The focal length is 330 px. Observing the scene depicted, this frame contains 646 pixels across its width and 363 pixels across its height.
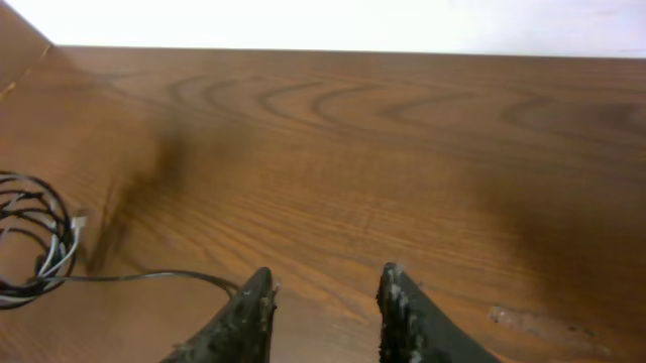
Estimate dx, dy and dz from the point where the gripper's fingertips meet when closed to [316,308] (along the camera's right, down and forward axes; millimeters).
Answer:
(-3, 93, 231)

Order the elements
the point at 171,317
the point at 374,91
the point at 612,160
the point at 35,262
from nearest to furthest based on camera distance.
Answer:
the point at 612,160 → the point at 171,317 → the point at 374,91 → the point at 35,262

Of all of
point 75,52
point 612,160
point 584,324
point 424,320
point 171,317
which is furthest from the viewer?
point 75,52

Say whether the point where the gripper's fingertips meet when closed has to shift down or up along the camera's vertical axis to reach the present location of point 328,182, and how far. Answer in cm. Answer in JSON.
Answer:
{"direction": "up", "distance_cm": 3.2}

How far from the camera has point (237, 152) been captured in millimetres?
460

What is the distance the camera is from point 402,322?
0.072m

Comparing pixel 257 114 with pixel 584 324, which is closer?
pixel 584 324

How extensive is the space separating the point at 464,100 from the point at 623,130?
152 mm

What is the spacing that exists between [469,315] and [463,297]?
1.5 centimetres

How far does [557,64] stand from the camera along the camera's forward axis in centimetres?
37.7

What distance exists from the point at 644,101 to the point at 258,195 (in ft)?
1.395

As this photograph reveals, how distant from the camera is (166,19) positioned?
0.572m

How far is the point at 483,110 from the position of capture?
377 mm

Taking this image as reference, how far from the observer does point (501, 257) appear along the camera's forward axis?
0.299 metres

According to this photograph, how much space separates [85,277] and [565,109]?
0.617 metres

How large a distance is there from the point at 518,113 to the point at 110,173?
0.582 meters

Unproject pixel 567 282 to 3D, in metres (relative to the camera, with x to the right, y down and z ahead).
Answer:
(0.210, 0.087, 0.274)

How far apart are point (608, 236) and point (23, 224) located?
0.768m

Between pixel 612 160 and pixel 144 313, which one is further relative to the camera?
pixel 144 313

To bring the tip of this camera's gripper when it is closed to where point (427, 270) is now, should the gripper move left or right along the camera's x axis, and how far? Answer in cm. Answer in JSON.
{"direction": "right", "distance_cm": 10.3}

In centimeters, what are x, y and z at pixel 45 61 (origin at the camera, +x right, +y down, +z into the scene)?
(-67.8, -29.5, 80.2)

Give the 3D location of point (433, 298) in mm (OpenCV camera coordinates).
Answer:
(104, 109, 299)

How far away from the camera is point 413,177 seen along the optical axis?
1.189ft

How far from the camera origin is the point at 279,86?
50.0 centimetres

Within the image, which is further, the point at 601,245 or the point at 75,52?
the point at 75,52

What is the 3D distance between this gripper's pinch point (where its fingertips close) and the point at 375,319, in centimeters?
23.7

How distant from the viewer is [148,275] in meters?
0.402
